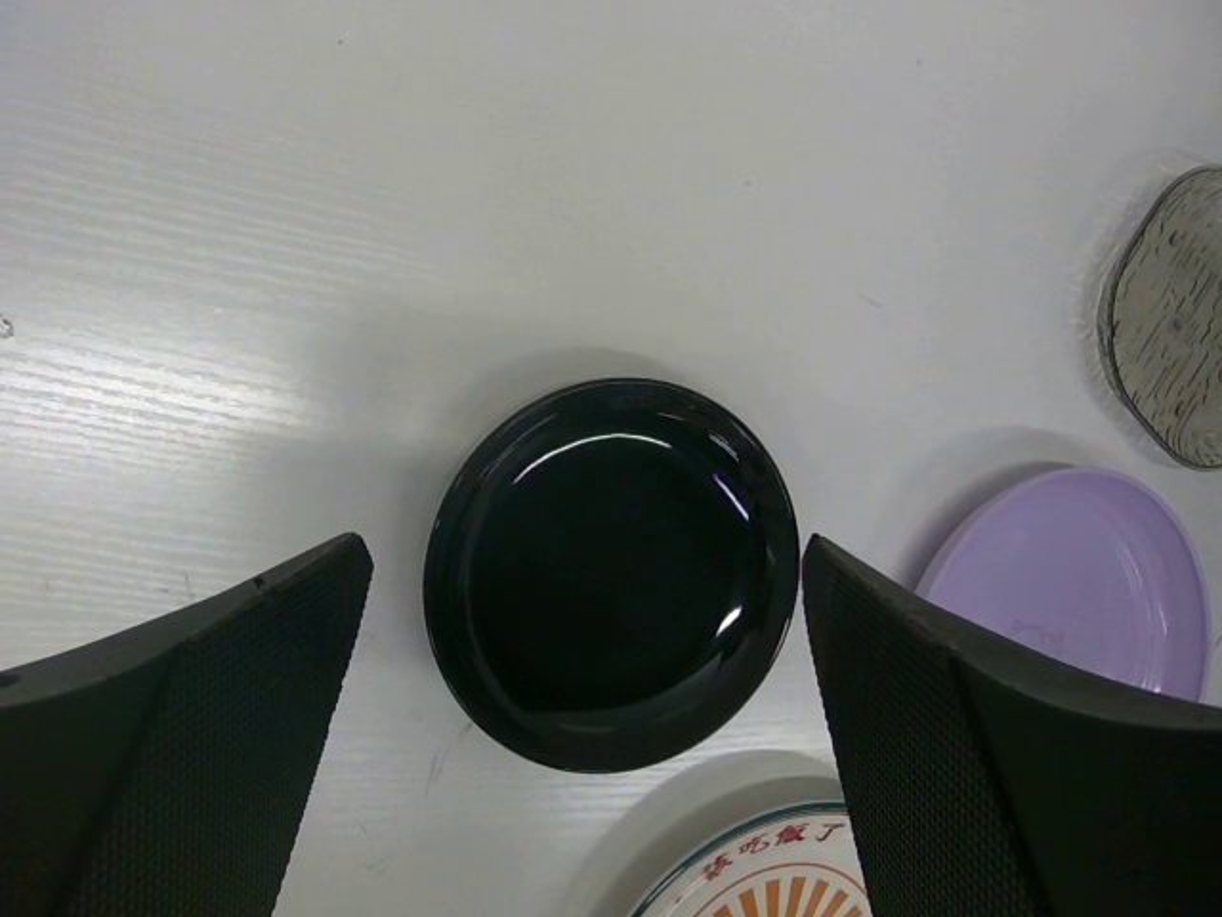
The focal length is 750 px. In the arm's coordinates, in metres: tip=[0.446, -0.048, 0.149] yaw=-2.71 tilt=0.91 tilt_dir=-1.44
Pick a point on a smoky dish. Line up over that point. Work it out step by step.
Smoky dish: pixel (1169, 316)
Going straight down, the gripper lands at: (474, 505)
Offset right in the picture ≈ 0.368 m
Offset up in the picture ≈ 0.093 m
Picture right, in the arm's axes = (cos(yaw), sin(yaw)) = (cos(-2.71), sin(-2.71)) = (-0.908, -0.418)
Picture up, in the arm's axes = (-sin(yaw), cos(yaw)) = (0.418, -0.908)
Move = offset right × picture right + offset up × picture up = 0.368 × (-0.908, -0.418) + 0.093 × (0.418, -0.908) = (-0.295, -0.238) m
Target = tip + move = (0.446, -0.048) + (-0.295, -0.238) = (0.151, -0.286) m
Length of the move = √((-0.295)² + (-0.238)²) = 0.379 m
Lined up before moving (within 0.02 m)? 0.379 ≥ 0.02, so no
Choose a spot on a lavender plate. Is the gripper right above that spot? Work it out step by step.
Lavender plate: pixel (1070, 574)
Going straight down, the gripper lands at: (474, 505)
Offset right in the picture ≈ 0.306 m
Offset up in the picture ≈ -0.042 m
Picture right, in the arm's axes = (cos(yaw), sin(yaw)) = (cos(-2.71), sin(-2.71)) = (-0.908, -0.418)
Picture up, in the arm's axes = (-sin(yaw), cos(yaw)) = (0.418, -0.908)
Move = offset right × picture right + offset up × picture up = 0.306 × (-0.908, -0.418) + (-0.042) × (0.418, -0.908) = (-0.295, -0.090) m
Target = tip + move = (0.446, -0.048) + (-0.295, -0.090) = (0.151, -0.138) m
Length of the move = √((-0.295)² + (-0.090)²) = 0.308 m
Lined up (within 0.02 m)? 0.308 ≥ 0.02, so no
